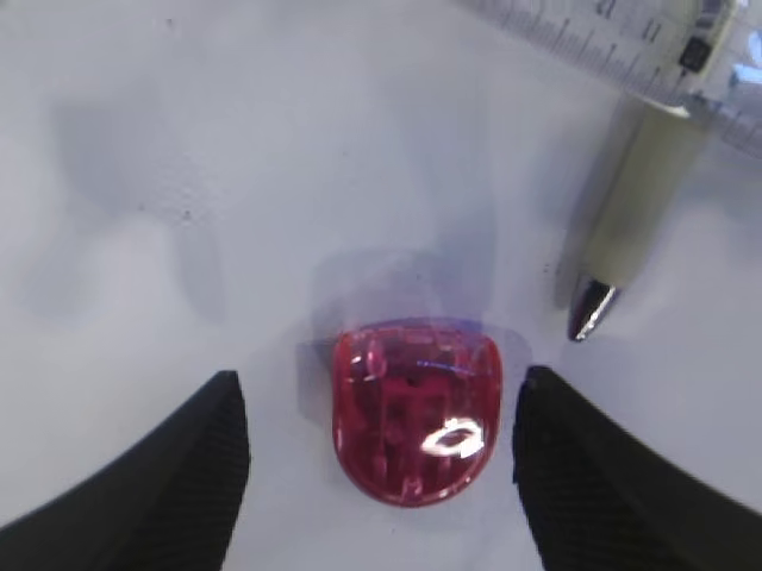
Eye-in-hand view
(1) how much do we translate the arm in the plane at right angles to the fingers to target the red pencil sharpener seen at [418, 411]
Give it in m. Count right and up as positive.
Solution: 0.01, -0.01
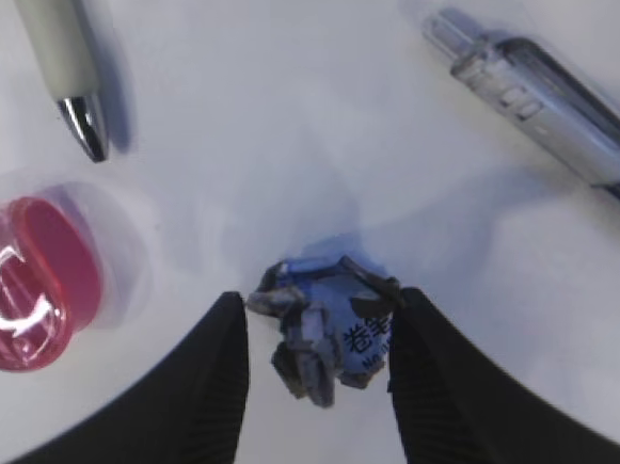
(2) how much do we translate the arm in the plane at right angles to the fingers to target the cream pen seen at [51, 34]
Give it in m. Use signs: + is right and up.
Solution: -0.06, 0.06
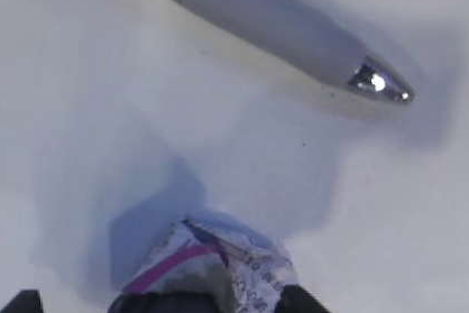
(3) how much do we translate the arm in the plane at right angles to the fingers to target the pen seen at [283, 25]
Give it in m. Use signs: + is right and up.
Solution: 0.03, 0.06
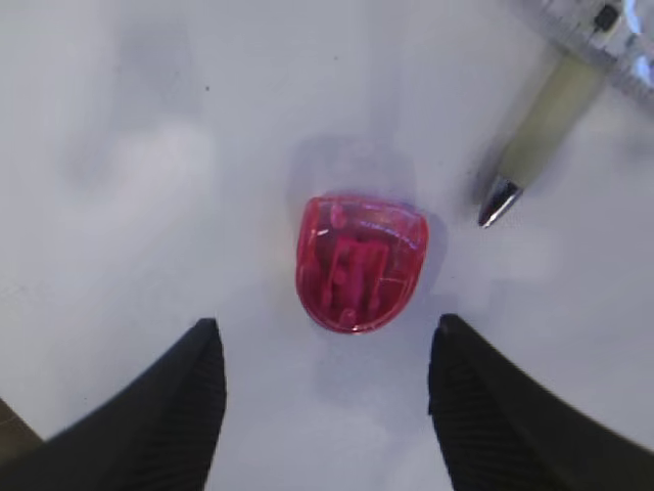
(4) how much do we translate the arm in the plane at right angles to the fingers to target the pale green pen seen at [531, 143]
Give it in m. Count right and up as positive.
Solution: 0.06, 0.04
